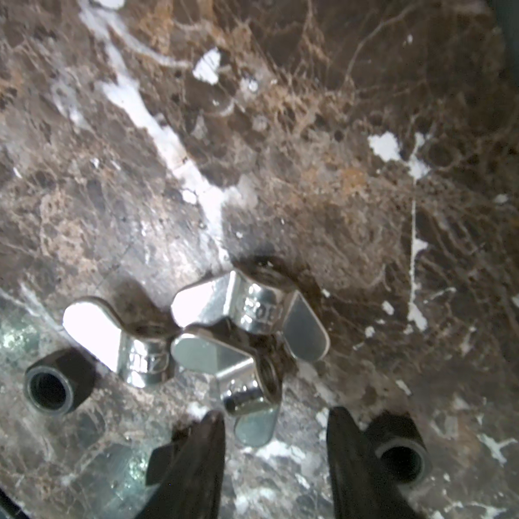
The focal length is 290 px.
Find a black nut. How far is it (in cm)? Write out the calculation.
Location: (61, 375)
Endpoints: (38, 360), (81, 402)
Span in the image = √((81 - 38)² + (402 - 360)²) = 60 px
Physical span ≈ 2.2 cm
Distance from the camera = focal length × physical span / span in the image = 290 × 2.2 / 60 = 10.6 cm
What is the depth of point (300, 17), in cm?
9.2
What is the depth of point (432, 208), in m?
0.098
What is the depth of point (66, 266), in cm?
11.4
